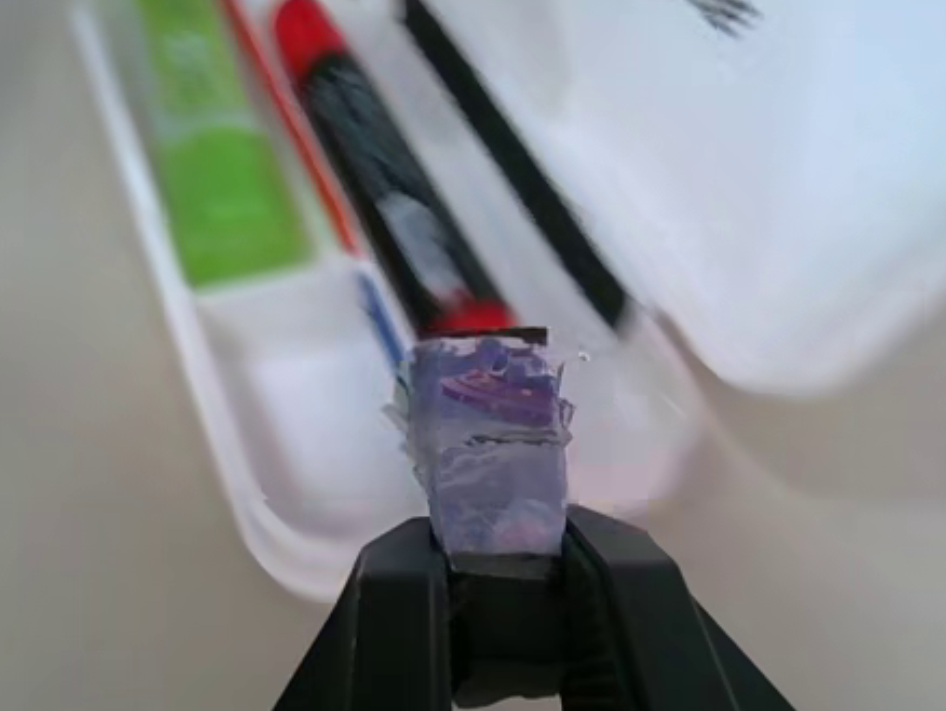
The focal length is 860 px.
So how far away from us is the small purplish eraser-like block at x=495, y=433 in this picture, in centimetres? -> 9.4 centimetres
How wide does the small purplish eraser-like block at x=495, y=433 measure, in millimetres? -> 17 millimetres
